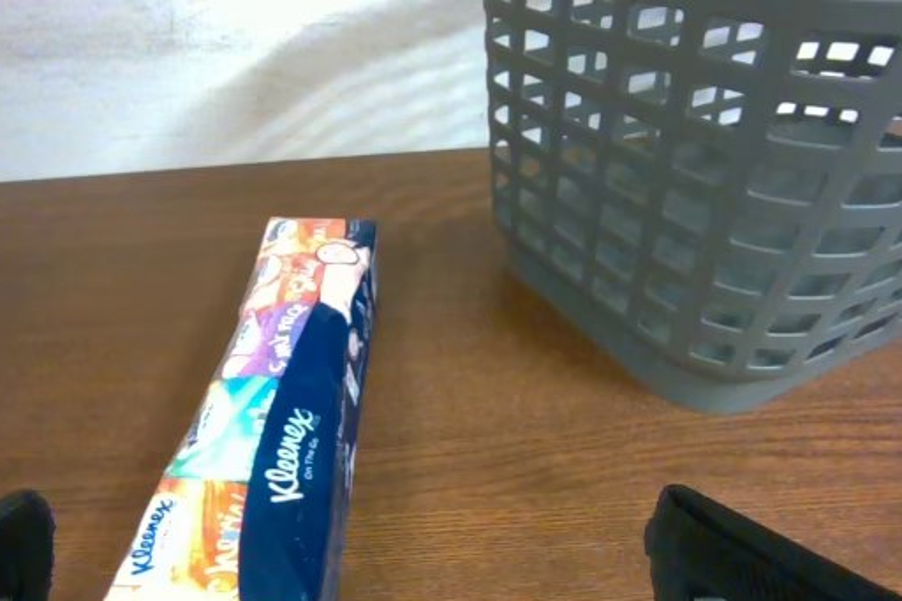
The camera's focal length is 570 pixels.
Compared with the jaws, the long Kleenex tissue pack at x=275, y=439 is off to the left.
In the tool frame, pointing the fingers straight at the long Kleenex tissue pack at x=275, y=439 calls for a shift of 3.9 cm to the left and 7.7 cm down.
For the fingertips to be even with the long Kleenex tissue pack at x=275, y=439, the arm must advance 11.9 cm.
